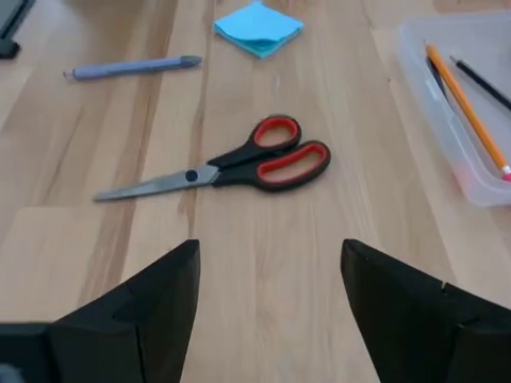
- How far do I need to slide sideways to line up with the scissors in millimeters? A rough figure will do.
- 7 mm left.
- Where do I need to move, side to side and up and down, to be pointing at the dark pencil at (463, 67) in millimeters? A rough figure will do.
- 224 mm right, 54 mm up.
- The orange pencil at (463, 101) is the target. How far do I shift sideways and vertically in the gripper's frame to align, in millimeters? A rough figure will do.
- 201 mm right, 24 mm up.
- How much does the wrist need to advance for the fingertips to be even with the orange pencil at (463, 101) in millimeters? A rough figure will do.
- Approx. 234 mm.
